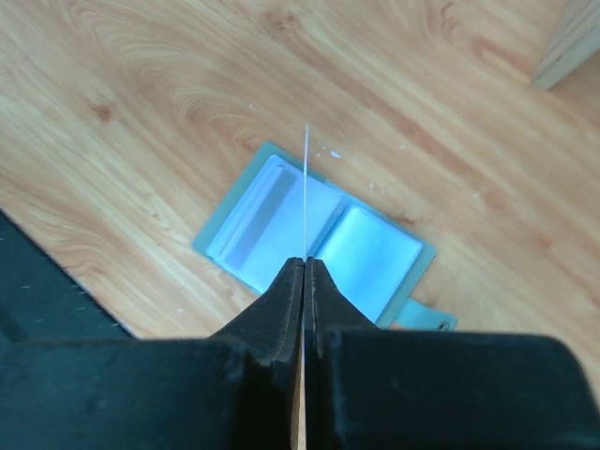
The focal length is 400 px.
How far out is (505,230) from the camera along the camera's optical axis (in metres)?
0.303

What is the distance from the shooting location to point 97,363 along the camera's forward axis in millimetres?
33

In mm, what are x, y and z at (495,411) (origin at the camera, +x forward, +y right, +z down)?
(30, 15, 14)

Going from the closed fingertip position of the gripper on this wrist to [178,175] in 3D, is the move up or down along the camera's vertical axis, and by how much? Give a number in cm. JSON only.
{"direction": "up", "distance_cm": 5.8}

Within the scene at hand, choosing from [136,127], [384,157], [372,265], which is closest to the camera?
[372,265]

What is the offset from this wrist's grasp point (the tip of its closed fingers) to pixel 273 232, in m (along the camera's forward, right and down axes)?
(0.159, -0.015, -0.011)

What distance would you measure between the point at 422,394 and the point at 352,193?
29.0 cm

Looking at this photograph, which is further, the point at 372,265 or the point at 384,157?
the point at 384,157

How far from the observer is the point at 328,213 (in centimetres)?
30.4

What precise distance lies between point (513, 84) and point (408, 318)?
0.663 ft

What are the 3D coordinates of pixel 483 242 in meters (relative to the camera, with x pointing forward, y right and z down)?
(0.303, 0.139, 0.013)

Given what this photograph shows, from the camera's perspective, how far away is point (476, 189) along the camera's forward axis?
30.8 cm

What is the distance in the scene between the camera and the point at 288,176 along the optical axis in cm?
31.8

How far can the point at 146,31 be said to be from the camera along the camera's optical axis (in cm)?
34.9

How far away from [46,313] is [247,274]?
0.555ft

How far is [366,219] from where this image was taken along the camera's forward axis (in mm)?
301

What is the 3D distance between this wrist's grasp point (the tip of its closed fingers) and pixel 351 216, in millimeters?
161

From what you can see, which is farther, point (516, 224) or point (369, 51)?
point (369, 51)

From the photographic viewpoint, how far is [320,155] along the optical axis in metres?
0.323

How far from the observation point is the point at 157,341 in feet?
0.113

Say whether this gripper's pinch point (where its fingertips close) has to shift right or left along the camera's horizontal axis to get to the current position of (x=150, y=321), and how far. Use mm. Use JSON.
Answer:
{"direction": "left", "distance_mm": 113}

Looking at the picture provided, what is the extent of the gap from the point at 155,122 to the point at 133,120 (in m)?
0.019

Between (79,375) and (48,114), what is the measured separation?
390 millimetres

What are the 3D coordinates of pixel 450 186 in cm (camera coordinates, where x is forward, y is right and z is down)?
(31.1, 11.7, -3.0)

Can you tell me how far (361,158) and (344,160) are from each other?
0.044 feet

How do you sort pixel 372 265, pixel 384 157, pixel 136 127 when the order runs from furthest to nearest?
1. pixel 136 127
2. pixel 384 157
3. pixel 372 265
